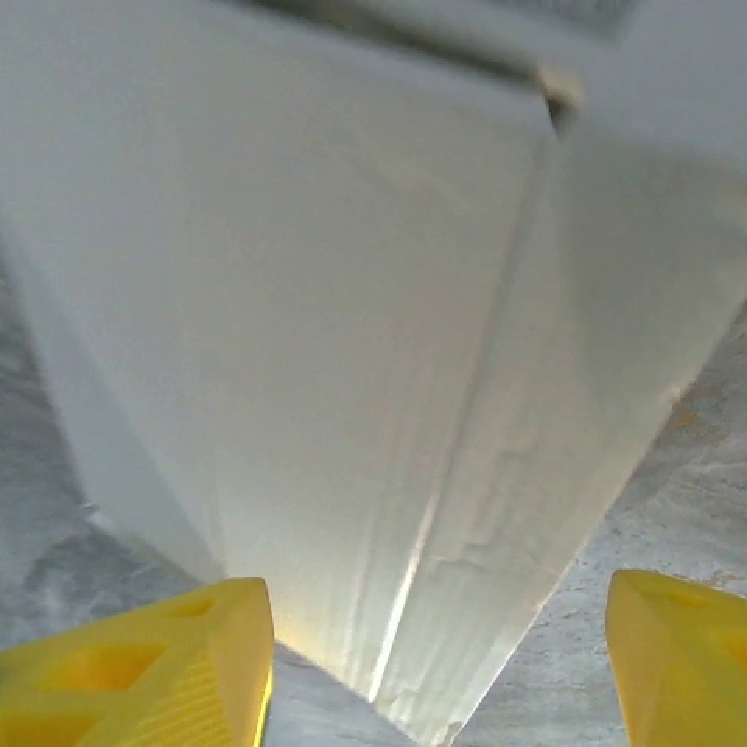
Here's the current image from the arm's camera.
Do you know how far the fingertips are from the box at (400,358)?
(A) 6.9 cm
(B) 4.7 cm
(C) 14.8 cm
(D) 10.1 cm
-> A
